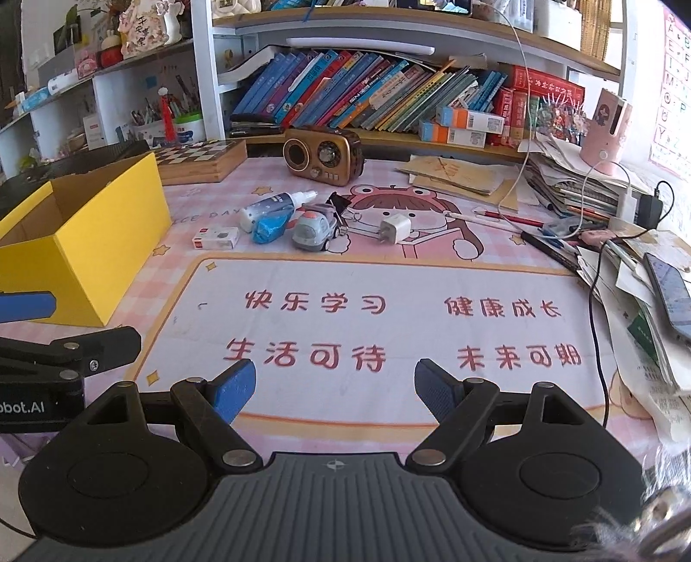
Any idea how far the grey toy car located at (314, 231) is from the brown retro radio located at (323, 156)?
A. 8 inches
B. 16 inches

A.

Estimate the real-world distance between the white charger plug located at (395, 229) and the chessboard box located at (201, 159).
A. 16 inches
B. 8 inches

A.

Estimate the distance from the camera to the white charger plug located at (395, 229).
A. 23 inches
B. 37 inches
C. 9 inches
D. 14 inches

D.

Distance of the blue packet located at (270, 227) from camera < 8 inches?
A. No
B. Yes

A.

